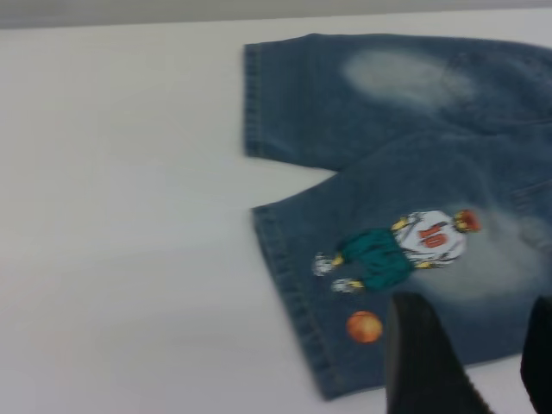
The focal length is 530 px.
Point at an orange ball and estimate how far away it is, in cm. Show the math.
Position in the image: (365, 327)
Endpoints: (347, 327), (382, 327)
Apparent size = 382 - 347 = 35 px
True size ≈ 3.1 cm
Depth = focal length × true size / apparent size = 530 × 3.1 / 35 = 46.9 cm
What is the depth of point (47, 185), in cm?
52.4
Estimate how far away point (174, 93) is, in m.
0.615
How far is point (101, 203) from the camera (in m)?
0.517
